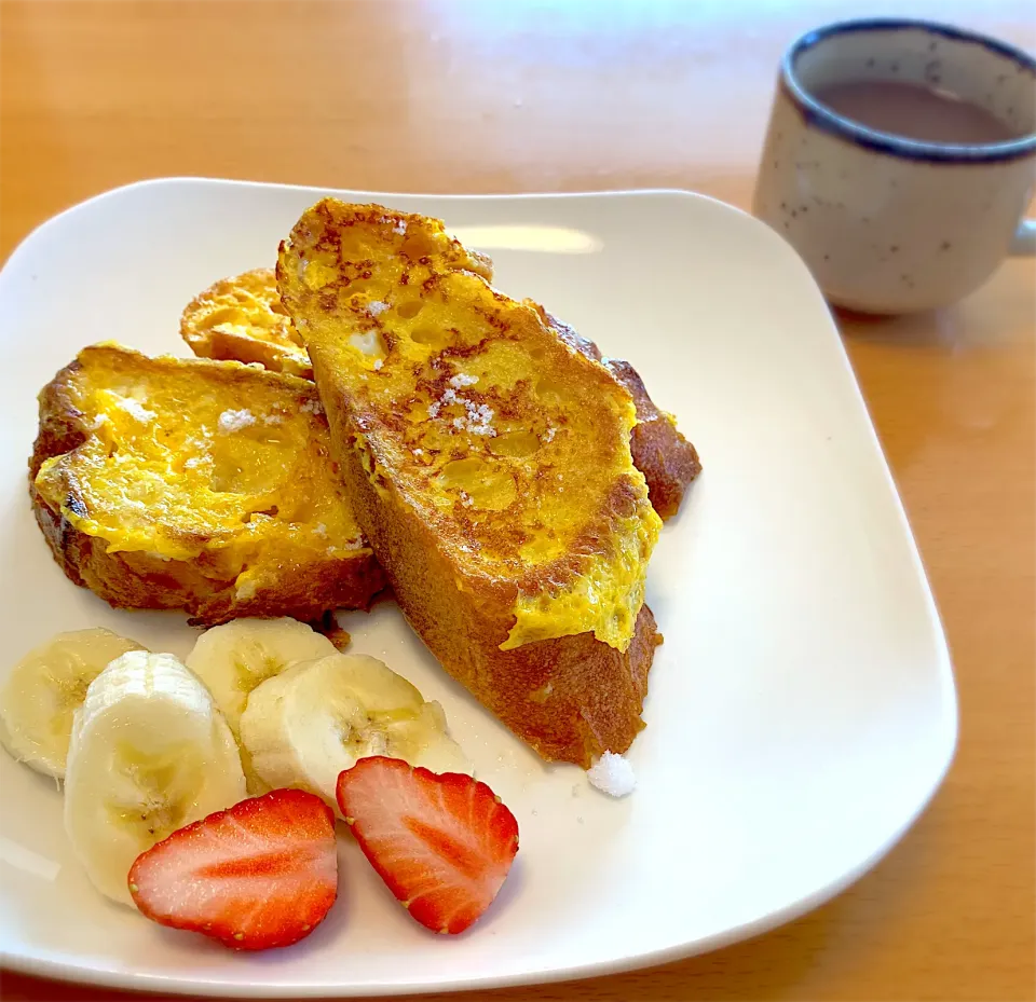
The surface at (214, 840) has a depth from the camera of 24.4 centimeters.
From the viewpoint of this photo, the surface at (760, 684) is 29.0 centimeters away.
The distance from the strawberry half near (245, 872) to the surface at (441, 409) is 9.7 centimeters.
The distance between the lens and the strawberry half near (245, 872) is 24.2 centimeters.
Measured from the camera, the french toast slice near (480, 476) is 28.5 centimeters away.
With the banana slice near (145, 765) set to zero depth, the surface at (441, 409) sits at 4.0 centimeters.
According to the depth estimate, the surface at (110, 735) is 24.8 centimeters from the camera.
